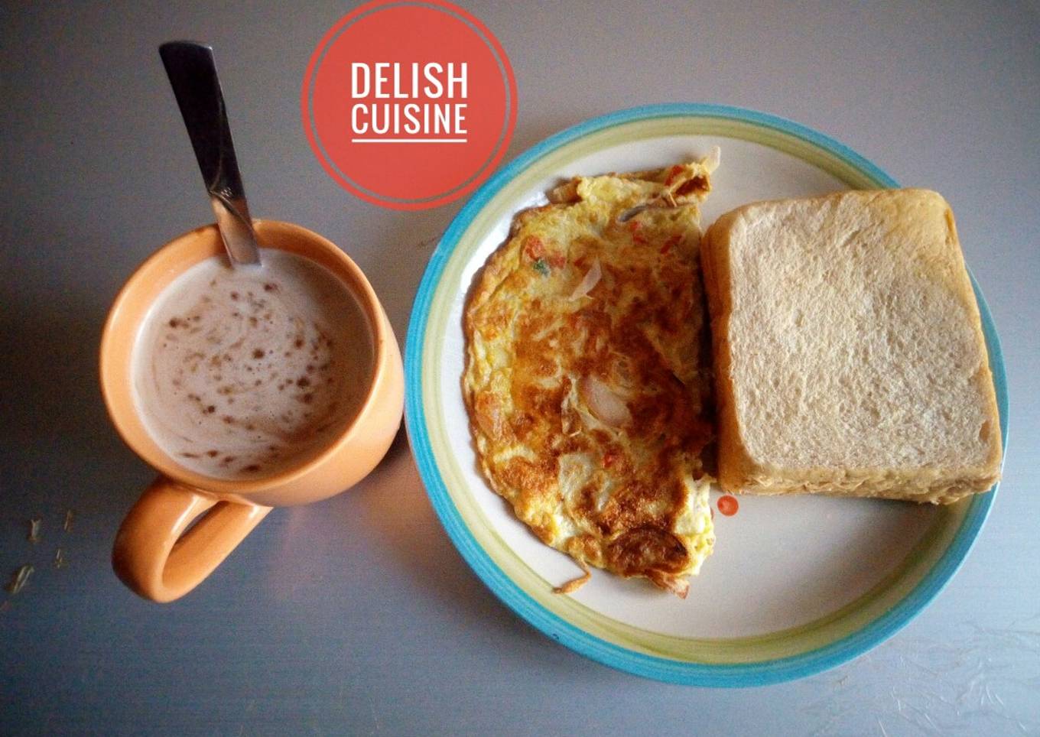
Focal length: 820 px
What's the minimum gripper opening that fits around the white ceramic plate near <768, 546> in centimetres? No need to be exact. Digits only. -> 25
What's the minimum gripper opening that fits around the slice of white bread near <848, 349> in centimetres? No need to be exact. Digits only. -> 12
What's the minimum gripper opening that fits around the orange mug near <222, 498> in centimetres? No need to be exact. Digits only. -> 9
What's the minimum gripper opening that fits around the omelette near <599, 373> in centimetres? No need to be exact. Digits only. -> 11
how big is the orange mug near <222, 498> lengthwise
(in centimetres) No need to be exact. Digits only. -> 13
Compute the real length of the omelette near <599, 373>. (in centimetres) No need to be exact. Digits only. -> 17
Checking: how far is the spoon in mug near <211, 142> from my camera right now in centimetres? No need to be exact. Digits only. -> 27
Depth estimate for the orange mug near <222, 498>, please. (in centimetres) No need to be exact. Digits only. -> 27
